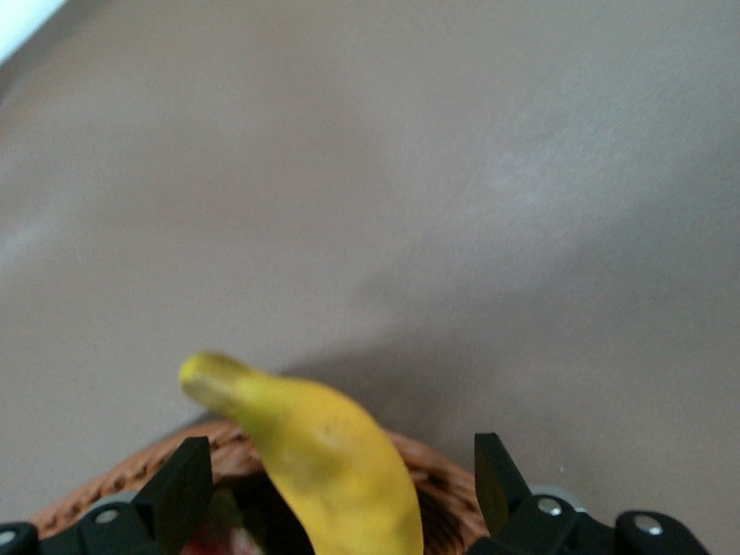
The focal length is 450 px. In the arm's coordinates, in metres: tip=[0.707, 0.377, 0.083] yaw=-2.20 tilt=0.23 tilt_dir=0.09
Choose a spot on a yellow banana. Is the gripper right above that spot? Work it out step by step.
Yellow banana: pixel (335, 467)
Going straight down, the gripper lands at: (343, 442)
Offset right in the image ~ 0.004 m
Offset up in the image ~ 0.001 m
Image right, in the arm's axes = (cos(yaw), sin(yaw)) = (cos(-2.20), sin(-2.20)) = (-0.589, -0.808)
Image up, in the arm's axes = (-sin(yaw), cos(yaw)) = (0.808, -0.589)
Move = offset right * image right + offset up * image up = 0.004 * (-0.589, -0.808) + 0.001 * (0.808, -0.589) = (-0.002, -0.004) m
Target = tip + move = (0.707, 0.377) + (-0.002, -0.004) = (0.705, 0.373) m
Length of the move = sqrt((-0.002)**2 + (-0.004)**2) = 0.004 m
Lined up (within 0.02 m)? 0.004 < 0.02, so yes
